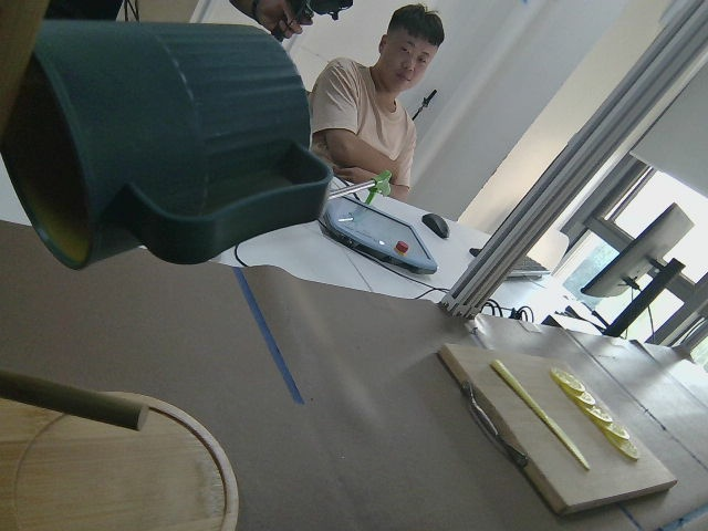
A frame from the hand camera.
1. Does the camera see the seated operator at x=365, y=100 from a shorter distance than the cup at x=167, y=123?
no
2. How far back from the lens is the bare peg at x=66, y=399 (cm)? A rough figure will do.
18cm
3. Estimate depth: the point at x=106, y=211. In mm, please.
165mm
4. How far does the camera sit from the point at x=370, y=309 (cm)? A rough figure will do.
68cm
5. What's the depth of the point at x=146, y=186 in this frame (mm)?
173mm
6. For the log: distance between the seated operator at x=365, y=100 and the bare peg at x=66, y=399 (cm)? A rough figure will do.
171cm
